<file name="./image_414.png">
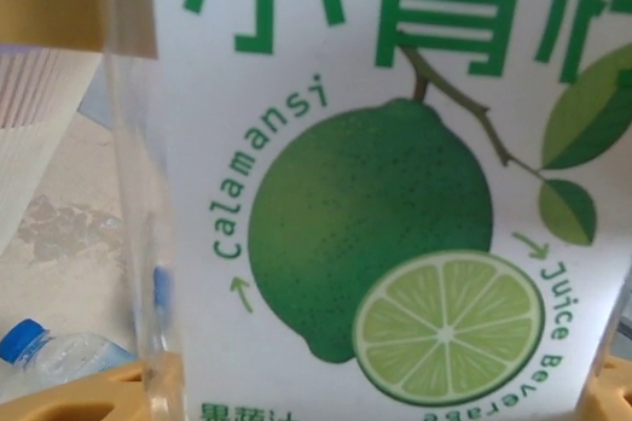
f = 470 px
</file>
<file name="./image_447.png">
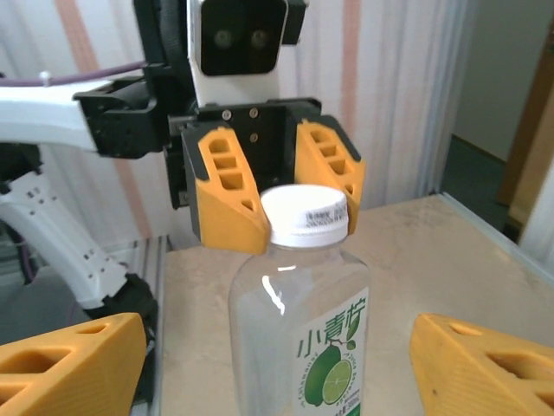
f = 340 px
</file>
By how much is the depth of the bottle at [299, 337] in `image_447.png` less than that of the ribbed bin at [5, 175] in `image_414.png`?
178 mm

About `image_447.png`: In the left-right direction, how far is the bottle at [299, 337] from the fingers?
right: 9 mm

